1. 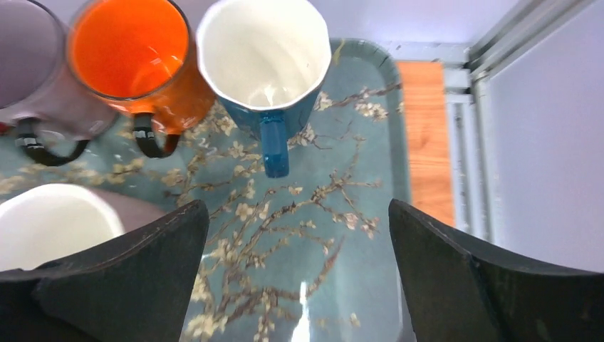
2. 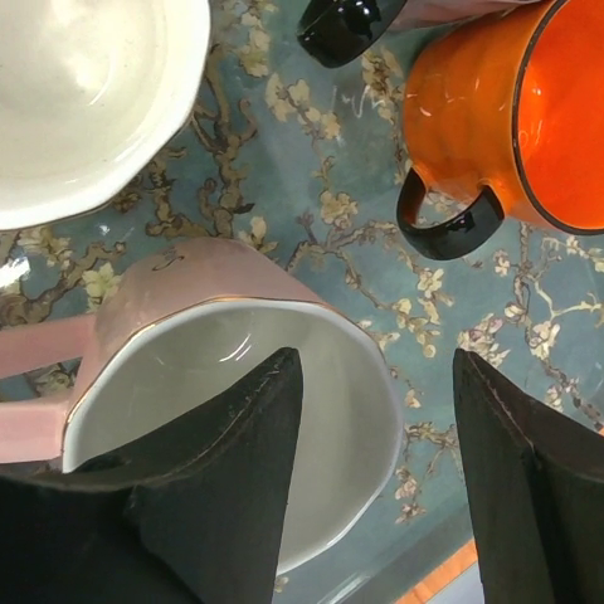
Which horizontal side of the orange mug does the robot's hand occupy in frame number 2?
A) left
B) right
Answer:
A
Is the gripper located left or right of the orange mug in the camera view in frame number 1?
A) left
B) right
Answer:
B
